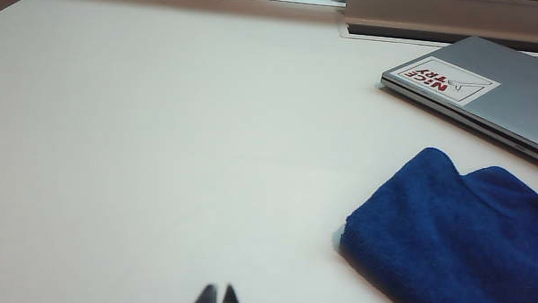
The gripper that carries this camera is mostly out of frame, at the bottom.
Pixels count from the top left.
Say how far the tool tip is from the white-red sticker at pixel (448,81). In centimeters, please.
44.6 centimeters
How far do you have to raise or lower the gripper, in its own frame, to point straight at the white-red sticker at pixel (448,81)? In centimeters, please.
down 8.9 centimeters
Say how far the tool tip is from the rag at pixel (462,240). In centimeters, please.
22.6 centimeters
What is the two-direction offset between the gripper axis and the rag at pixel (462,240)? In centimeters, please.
right 14.1 centimeters, then down 10.9 centimeters
